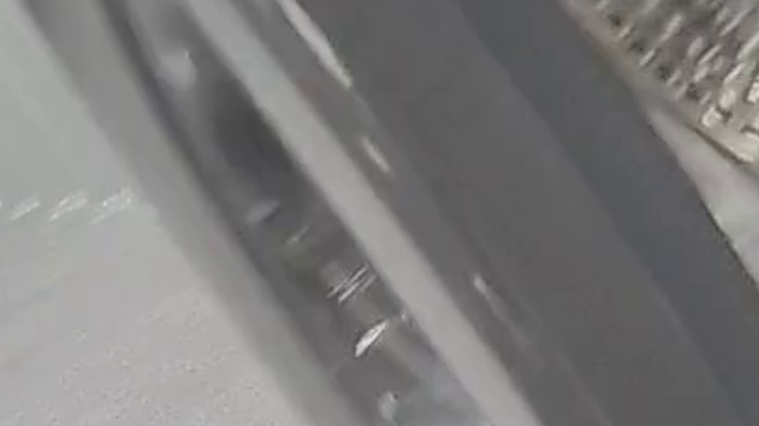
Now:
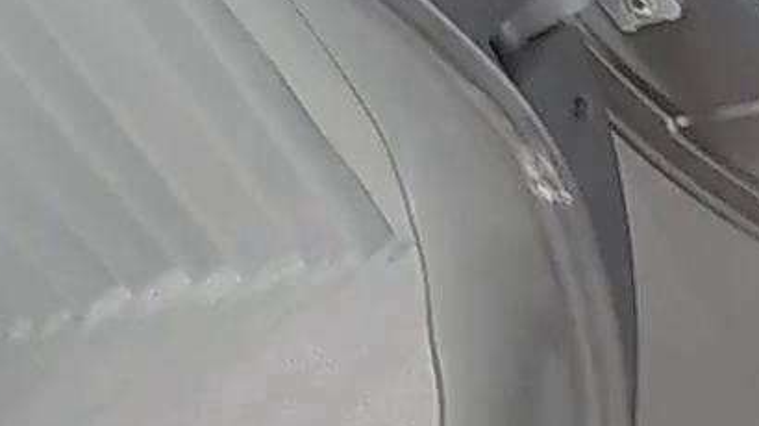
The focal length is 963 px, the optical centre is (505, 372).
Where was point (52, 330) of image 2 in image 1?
[22, 210]
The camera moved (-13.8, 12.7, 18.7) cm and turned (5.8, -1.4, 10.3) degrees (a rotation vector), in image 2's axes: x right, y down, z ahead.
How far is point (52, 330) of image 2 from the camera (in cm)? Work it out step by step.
In image 1: (22, 210)
Lens distortion: too large to triangulate
Estimated depth: about 194.2 cm
